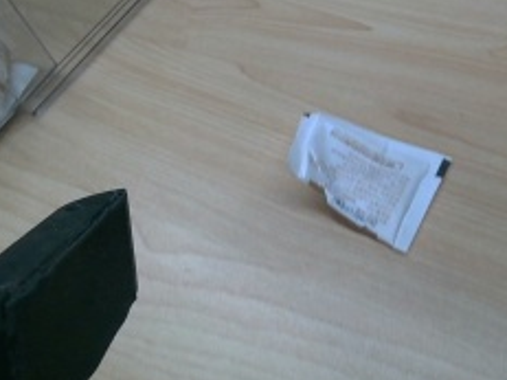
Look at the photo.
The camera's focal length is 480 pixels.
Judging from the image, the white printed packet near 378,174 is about 62 millimetres long.
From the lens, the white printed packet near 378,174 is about 204 millimetres away.
